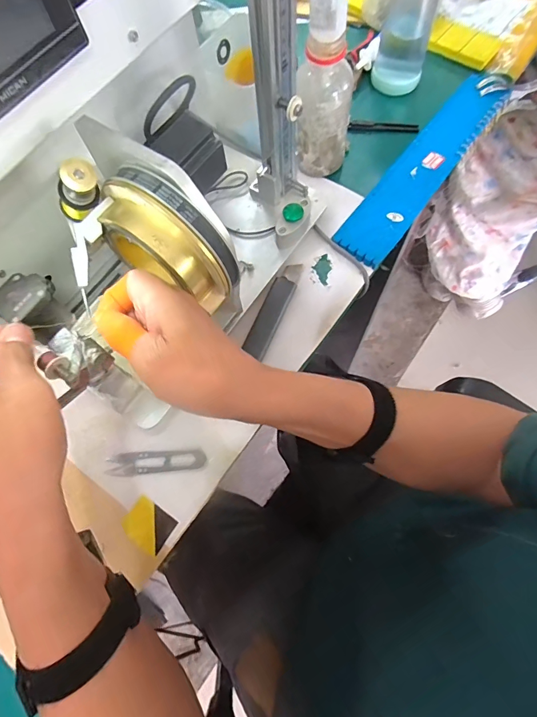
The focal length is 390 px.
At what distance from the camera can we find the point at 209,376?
0.811 feet

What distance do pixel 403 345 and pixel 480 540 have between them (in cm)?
92.9

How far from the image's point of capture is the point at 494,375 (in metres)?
1.148

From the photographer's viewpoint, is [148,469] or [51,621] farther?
[148,469]

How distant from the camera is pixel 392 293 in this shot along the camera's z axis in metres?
1.237

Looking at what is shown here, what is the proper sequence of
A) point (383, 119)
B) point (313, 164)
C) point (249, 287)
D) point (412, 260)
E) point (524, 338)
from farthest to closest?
1. point (412, 260)
2. point (524, 338)
3. point (383, 119)
4. point (313, 164)
5. point (249, 287)

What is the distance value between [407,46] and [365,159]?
15.1 centimetres

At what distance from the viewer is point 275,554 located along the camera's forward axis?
51.4 cm

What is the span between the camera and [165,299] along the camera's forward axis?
0.257m

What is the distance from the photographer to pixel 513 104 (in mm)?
548

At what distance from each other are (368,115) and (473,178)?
0.498 metres

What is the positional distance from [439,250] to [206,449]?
3.110ft

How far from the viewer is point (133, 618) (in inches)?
10.11

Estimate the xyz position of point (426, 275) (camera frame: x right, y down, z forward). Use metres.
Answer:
(0.496, -0.259, 1.227)

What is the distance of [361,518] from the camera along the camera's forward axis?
53.6cm

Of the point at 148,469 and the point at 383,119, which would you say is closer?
the point at 148,469

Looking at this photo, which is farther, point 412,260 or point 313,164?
point 412,260

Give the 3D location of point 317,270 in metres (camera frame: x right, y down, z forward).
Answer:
(0.059, -0.107, 0.471)

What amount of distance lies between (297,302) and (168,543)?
28.6cm

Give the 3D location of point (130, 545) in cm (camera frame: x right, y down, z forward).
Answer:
(-13.2, 17.9, 37.3)

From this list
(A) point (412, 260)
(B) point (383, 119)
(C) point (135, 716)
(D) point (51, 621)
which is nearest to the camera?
(D) point (51, 621)

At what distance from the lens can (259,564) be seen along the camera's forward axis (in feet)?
1.673

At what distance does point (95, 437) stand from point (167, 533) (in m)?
0.124
